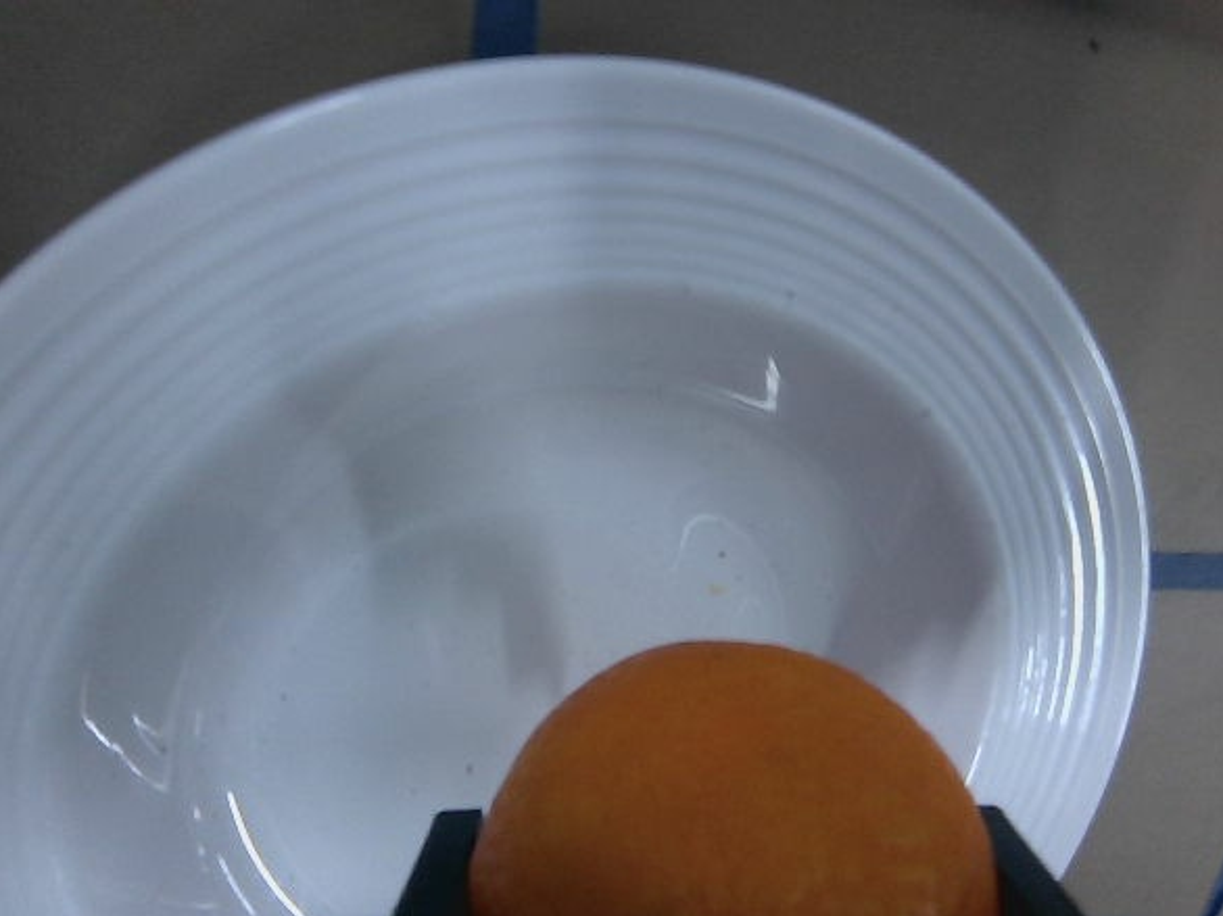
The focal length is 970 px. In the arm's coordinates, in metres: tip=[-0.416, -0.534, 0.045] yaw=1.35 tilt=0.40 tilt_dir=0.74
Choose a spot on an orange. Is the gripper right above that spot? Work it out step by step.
Orange: pixel (729, 825)
Where the gripper would land: (674, 794)
Gap right in the image ≈ -0.010 m (measured in the arm's xy plane; from this camera angle, the point appears right of the landing spot)
Gap up in the image ≈ 0.031 m (measured in the arm's xy plane; from this camera angle, the point appears below the landing spot)
Image right, in the arm's axes = (cos(yaw), sin(yaw)) = (cos(1.35), sin(1.35)) = (0.219, 0.976)
Image up, in the arm's axes = (-sin(yaw), cos(yaw)) = (-0.976, 0.219)
Move = gap right · image right + gap up · image up = -0.010 · (0.219, 0.976) + 0.031 · (-0.976, 0.219) = (-0.032, -0.003) m
Target = tip + move = (-0.416, -0.534) + (-0.032, -0.003) = (-0.448, -0.537) m
Distance to move = √((-0.032)² + (-0.003)²) = 0.032 m
Lined up (within 0.02 m)? 0.032 ≥ 0.02, so no
